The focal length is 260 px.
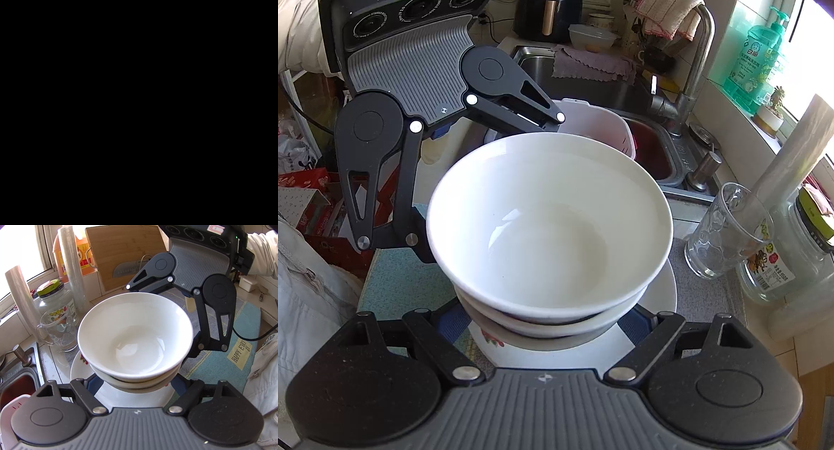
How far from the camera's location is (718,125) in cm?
48.5

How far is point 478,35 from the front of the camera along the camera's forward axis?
4.185ft

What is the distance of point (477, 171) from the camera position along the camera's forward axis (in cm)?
12.8

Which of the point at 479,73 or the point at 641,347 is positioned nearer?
the point at 641,347

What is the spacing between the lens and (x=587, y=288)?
12.6 centimetres

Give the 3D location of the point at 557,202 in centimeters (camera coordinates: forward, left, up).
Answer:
(15.1, -0.1, 1.3)

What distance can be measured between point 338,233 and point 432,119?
111.8 cm

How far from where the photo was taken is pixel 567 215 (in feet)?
0.492

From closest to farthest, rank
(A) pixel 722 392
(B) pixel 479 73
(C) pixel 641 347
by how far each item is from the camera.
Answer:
(A) pixel 722 392 < (C) pixel 641 347 < (B) pixel 479 73

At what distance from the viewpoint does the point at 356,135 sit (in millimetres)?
104

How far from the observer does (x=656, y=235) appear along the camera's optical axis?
110 mm

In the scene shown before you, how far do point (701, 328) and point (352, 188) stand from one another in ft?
0.556

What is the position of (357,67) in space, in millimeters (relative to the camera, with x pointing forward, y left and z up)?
(93, 105, 88)

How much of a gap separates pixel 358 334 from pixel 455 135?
1.205ft

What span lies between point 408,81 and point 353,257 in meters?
0.939

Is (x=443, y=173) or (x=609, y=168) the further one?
(x=443, y=173)

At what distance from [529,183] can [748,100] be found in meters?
0.567

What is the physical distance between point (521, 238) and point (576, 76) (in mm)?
797

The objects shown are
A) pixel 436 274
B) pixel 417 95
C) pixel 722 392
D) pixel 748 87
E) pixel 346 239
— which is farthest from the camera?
pixel 346 239

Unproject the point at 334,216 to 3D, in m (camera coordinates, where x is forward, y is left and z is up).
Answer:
(0.873, 0.987, 0.053)

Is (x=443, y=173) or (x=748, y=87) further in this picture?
(x=748, y=87)

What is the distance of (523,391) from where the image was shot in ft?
0.157

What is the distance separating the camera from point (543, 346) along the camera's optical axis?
0.091 metres
